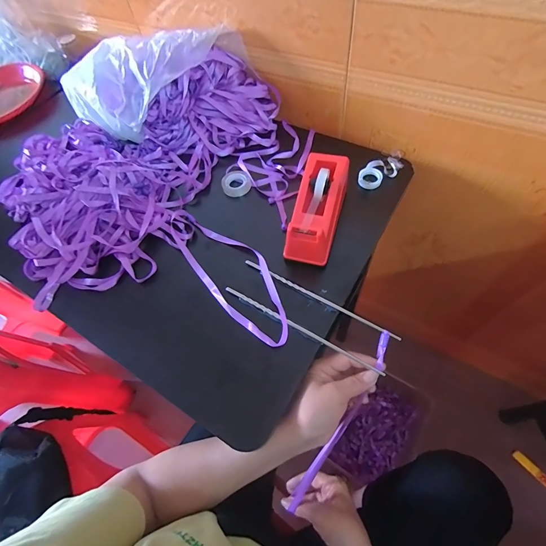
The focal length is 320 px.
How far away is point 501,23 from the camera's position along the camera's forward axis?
368 millimetres

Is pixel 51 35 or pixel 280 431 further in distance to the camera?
pixel 51 35

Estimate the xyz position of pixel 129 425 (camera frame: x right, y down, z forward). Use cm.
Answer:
(-45.9, 48.6, 101.2)

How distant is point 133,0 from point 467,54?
2.051 ft

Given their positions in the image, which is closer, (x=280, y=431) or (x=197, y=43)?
(x=280, y=431)

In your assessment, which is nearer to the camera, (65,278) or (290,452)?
(290,452)

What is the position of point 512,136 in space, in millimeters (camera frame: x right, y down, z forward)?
(343, -195, 453)

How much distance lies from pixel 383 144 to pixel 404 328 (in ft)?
1.948

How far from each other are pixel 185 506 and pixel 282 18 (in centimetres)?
66.4

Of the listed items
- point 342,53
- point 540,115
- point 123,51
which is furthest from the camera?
point 123,51

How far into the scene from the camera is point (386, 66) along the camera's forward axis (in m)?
0.468

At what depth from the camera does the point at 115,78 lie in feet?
1.836

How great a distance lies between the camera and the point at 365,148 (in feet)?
1.959

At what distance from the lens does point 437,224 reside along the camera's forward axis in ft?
2.089

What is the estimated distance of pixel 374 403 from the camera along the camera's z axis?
94.1cm

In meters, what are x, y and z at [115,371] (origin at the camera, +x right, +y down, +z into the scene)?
(-0.681, 0.429, 1.372)

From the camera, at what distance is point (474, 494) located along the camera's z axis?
0.493 meters

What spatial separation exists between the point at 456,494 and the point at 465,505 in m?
0.016

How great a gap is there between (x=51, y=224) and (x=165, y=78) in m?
0.306

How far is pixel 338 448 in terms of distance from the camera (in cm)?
89.2

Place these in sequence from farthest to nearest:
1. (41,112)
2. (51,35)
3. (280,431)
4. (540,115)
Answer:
(51,35) > (41,112) > (540,115) > (280,431)

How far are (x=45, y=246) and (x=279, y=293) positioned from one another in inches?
13.83

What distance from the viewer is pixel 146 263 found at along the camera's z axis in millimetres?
471
